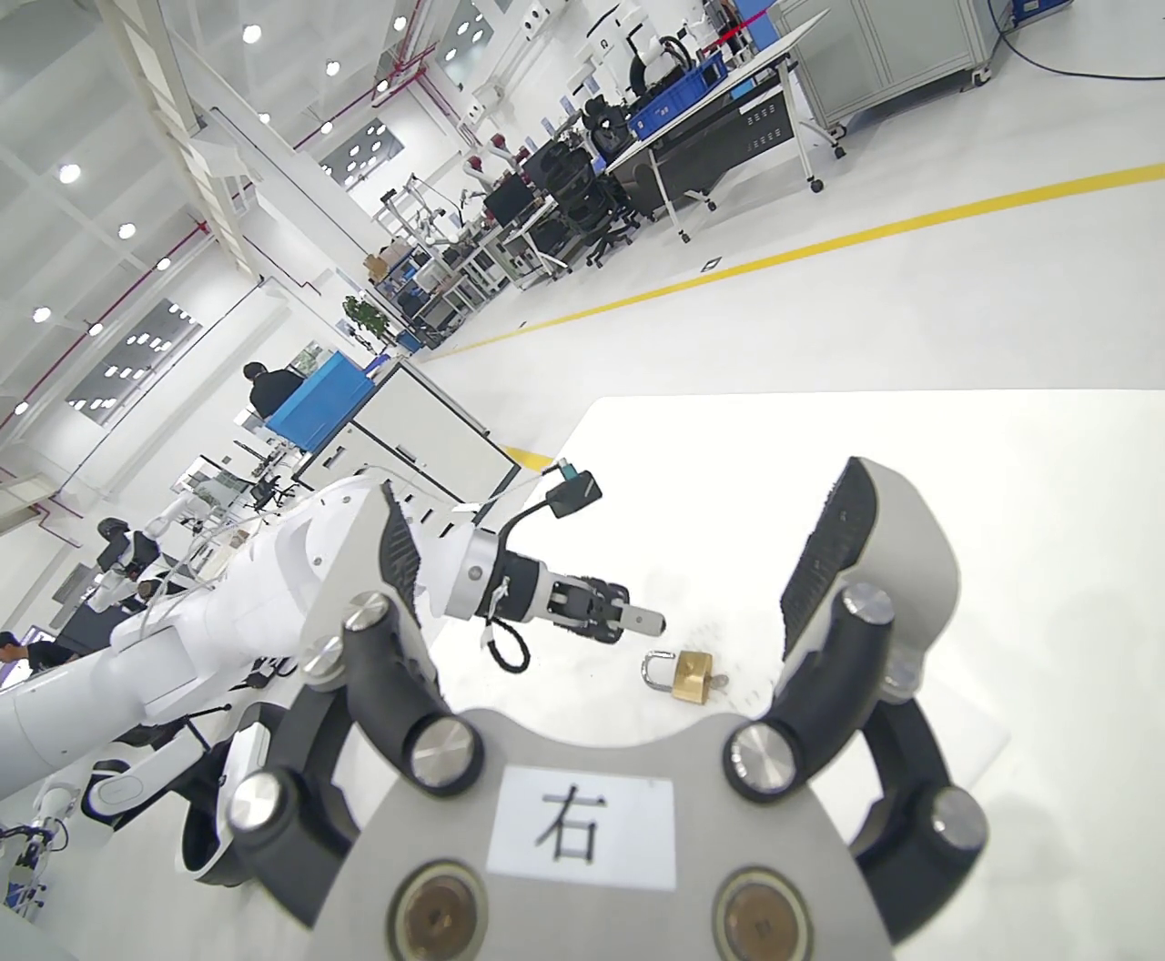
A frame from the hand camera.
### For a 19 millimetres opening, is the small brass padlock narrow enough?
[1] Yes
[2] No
[2] No

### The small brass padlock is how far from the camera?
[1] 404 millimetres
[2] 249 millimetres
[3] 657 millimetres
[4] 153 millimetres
[1] 404 millimetres

